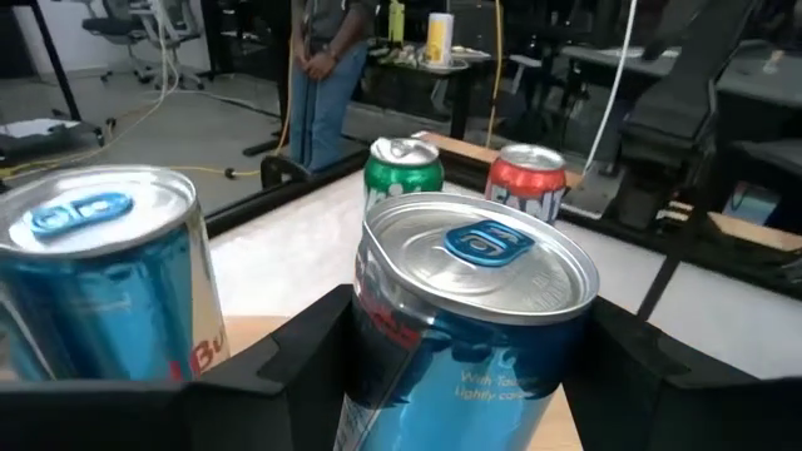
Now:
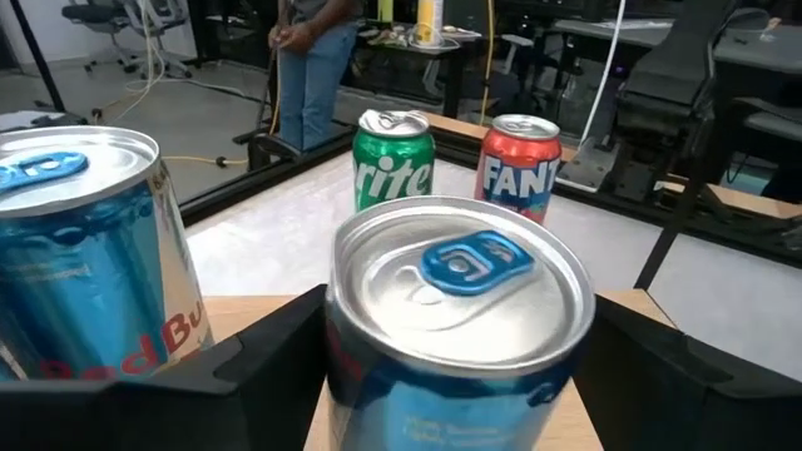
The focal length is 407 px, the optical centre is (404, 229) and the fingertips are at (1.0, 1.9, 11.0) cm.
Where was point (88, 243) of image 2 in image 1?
[132, 279]
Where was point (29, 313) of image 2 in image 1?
[75, 341]
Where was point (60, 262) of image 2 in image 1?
[107, 296]
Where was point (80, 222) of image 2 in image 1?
[128, 261]
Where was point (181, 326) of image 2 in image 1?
[205, 351]
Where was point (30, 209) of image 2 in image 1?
[88, 252]
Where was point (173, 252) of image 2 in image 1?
[203, 284]
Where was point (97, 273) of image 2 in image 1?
[137, 305]
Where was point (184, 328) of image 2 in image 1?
[208, 354]
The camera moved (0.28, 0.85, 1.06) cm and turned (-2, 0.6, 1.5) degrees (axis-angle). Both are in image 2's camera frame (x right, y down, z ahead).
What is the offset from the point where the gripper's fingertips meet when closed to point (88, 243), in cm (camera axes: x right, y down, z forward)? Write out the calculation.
In image 1: (132, 279)
Lens distortion: small
Without the rotation = (132, 279) rotated by (2, -0.6, -1.5) degrees = (128, 272)
Disparity in x = 128 - 88 = 40 px
Pixels from centre = 128 - 404 = -276 px
Depth = (focal length × move right - pixels from centre × move ahead) / disparity = (407 × 0.28 - (-276) × 1.06) / 40 = (113.96 - (-292.56)) / 40 = 406.52 / 40 = 10.2 cm
Right of the camera = (x - centre x) × depth / focal length = (88 - 404) × 10.2 / 407 = -7.9 cm
Down from the camera = (y - centre y) × depth / focal length = (243 - 229) × 10.2 / 407 = 0.4 cm
Offset = (right, down, depth) - fingertips = (-7.9, 0.4, 10.2) - (1.0, 1.9, 11.0) = (-8.9, -1.5, -0.8) cm
Would closing now pinch that exact spot? no
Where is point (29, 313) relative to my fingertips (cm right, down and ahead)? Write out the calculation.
In image 1: (75, 341)
Lens distortion: small
Without the rotation = (75, 341) rotated by (2, -0.6, -1.5) degrees = (74, 335)
Disparity in x = 74 - 29 = 45 px
Pixels from centre = 74 - 404 = -330 px
Depth = (focal length × move right - pixels from centre × move ahead) / disparity = (407 × 0.28 - (-330) × 1.06) / 45 = (113.96 - (-349.8)) / 45 = 463.76 / 45 = 10.3 cm
Right of the camera = (x - centre x) × depth / focal length = (29 - 404) × 10.3 / 407 = -9.5 cm
Down from the camera = (y - centre y) × depth / focal length = (313 - 229) × 10.3 / 407 = 2.1 cm
Offset = (right, down, depth) - fingertips = (-9.5, 2.1, 10.3) - (1.0, 1.9, 11.0) = (-10.5, 0.2, -0.7) cm
Would closing now pinch that exact spot? no
